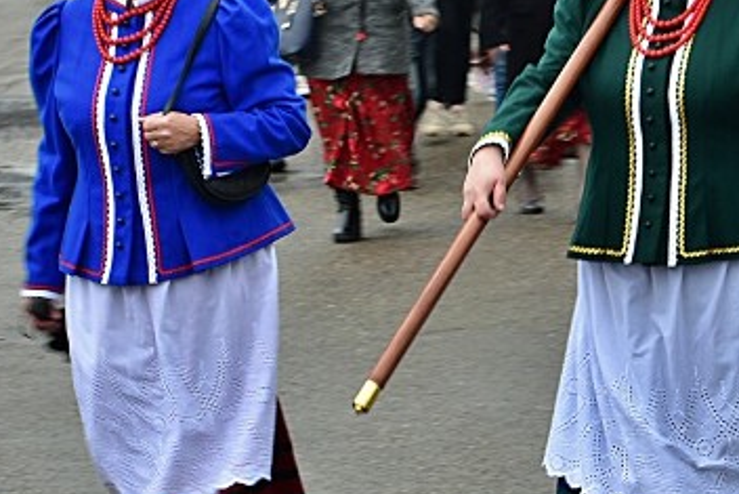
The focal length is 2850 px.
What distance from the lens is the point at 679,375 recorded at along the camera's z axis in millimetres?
5938

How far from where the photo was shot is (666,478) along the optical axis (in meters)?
5.91

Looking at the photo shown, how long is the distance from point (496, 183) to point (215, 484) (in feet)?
3.13

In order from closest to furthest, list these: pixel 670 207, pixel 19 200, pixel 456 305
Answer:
pixel 670 207
pixel 456 305
pixel 19 200

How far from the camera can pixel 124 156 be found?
637 centimetres

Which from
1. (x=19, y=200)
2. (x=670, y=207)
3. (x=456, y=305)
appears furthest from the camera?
(x=19, y=200)

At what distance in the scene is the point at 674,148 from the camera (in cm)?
596

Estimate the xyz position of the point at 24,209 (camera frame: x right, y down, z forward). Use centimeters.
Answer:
(-156, -17, 1295)

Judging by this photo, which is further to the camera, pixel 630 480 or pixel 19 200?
pixel 19 200

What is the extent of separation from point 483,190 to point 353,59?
19.7ft

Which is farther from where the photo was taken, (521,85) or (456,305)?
(456,305)

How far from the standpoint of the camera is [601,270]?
6036 mm

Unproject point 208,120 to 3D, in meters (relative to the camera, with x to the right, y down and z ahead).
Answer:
(-0.35, -0.28, 6.30)

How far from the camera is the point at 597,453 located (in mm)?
6014

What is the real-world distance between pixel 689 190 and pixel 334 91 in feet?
20.4

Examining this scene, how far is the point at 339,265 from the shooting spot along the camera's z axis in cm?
1143

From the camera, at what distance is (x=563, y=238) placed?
11.7m

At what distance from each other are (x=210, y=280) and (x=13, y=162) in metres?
8.00

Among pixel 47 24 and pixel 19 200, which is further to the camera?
pixel 19 200

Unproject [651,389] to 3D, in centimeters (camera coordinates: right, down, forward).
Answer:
(59, 30, 595)

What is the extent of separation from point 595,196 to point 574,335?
33cm

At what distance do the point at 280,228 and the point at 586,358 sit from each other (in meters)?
0.85

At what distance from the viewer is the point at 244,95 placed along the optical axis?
644 centimetres
